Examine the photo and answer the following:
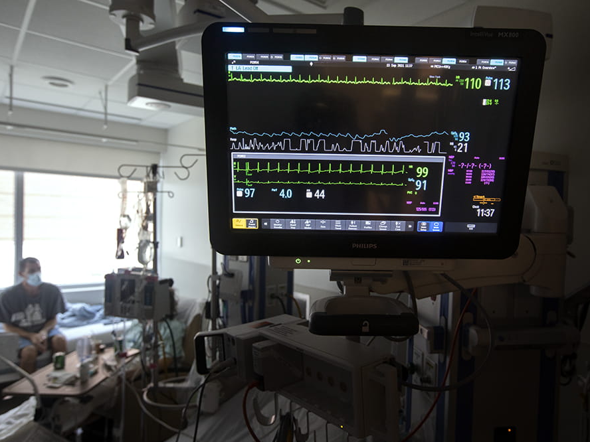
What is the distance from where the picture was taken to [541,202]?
41.7 inches

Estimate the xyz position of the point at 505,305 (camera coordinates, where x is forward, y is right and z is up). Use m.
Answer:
(1.23, 0.74, -0.30)

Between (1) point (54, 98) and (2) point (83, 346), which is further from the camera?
(1) point (54, 98)

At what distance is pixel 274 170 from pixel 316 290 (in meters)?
2.13

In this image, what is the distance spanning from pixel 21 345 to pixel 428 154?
14.8 feet

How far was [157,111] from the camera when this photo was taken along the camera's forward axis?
467cm

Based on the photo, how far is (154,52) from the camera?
6.12 ft

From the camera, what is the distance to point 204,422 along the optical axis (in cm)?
189

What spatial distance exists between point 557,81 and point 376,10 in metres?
1.02

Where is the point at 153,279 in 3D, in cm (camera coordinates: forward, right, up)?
(262, -101, -42)

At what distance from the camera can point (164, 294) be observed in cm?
265

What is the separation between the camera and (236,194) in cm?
73

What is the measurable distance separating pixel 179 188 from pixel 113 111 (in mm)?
1270

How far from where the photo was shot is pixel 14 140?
4773mm

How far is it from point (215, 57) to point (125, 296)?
96.5 inches

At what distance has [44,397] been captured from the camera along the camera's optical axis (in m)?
2.51

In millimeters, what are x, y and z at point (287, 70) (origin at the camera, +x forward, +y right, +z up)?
(688, -14, 288)

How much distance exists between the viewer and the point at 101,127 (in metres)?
5.33

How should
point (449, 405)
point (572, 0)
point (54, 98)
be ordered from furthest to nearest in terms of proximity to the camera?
1. point (54, 98)
2. point (572, 0)
3. point (449, 405)

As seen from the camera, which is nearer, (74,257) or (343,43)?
(343,43)

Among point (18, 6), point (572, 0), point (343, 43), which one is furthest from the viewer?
point (18, 6)

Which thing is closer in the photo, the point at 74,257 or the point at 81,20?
the point at 81,20

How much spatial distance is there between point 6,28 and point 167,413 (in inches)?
118
